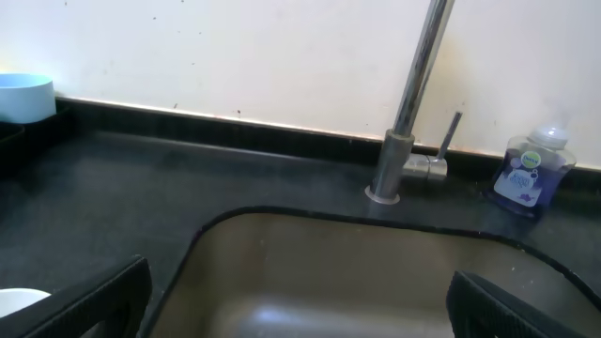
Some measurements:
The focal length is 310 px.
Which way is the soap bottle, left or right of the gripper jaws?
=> Right for the soap bottle.
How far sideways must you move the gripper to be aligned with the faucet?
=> My estimate is 9.8 centimetres right.
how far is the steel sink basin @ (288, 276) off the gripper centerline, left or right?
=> Approximately 1.8 centimetres left.
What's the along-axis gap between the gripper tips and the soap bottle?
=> 26.0 centimetres.
